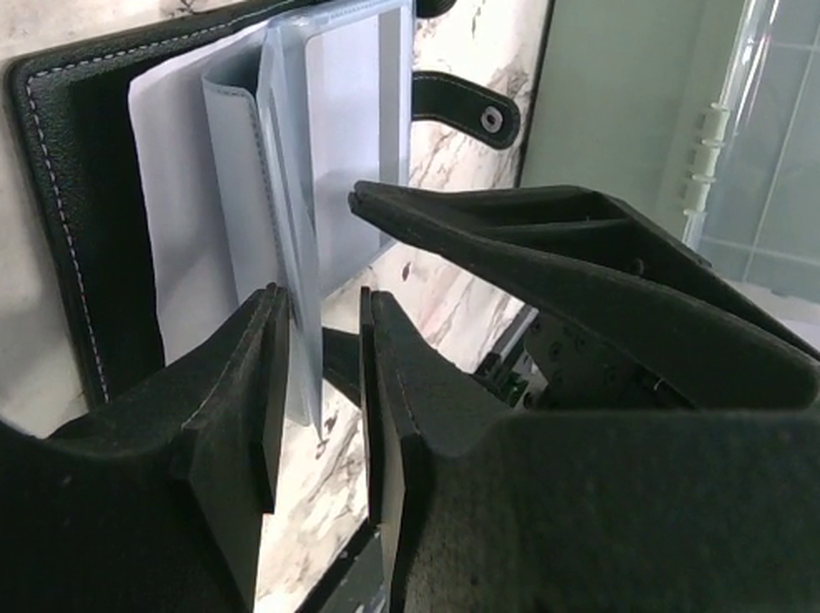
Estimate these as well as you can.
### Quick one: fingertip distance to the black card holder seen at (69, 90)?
70 mm

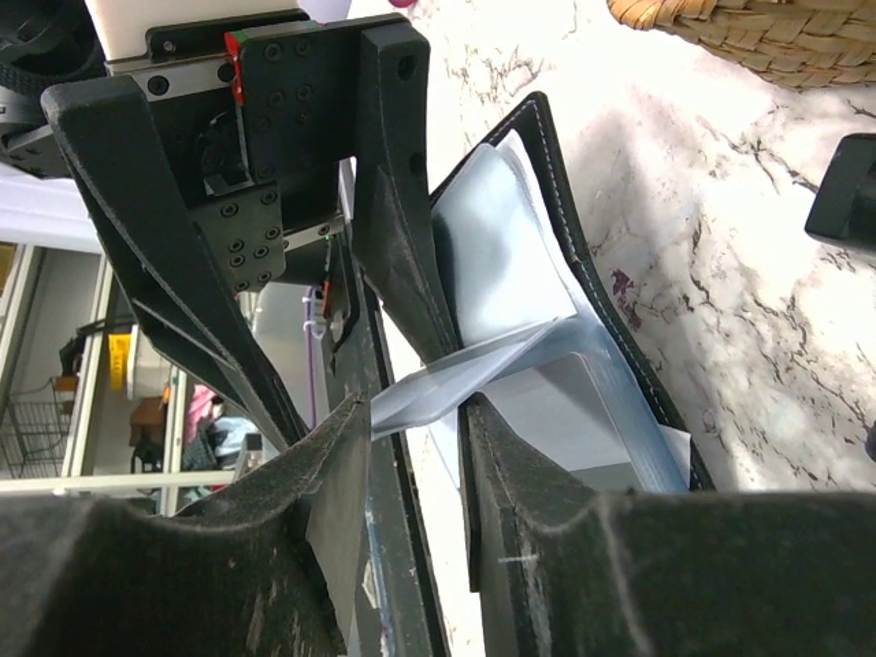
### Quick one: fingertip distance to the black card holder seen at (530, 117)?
90 mm

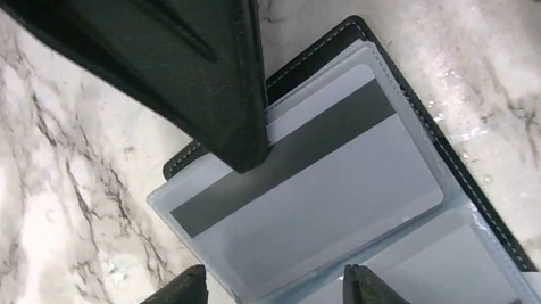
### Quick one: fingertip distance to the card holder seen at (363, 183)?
42 mm

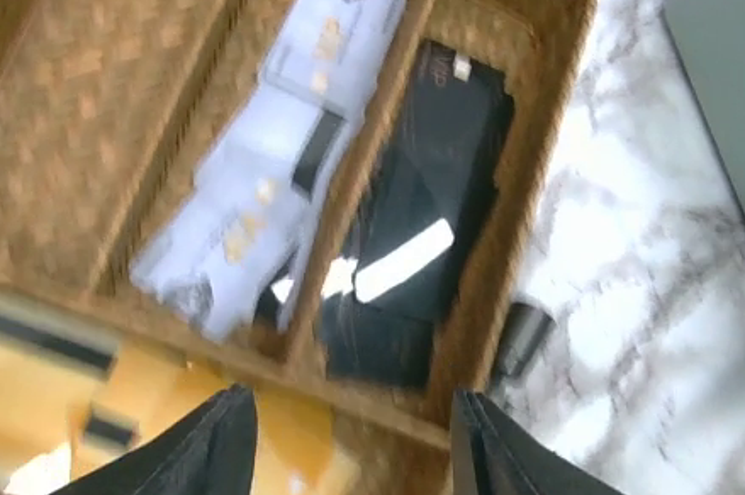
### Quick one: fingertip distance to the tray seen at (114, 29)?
270 mm

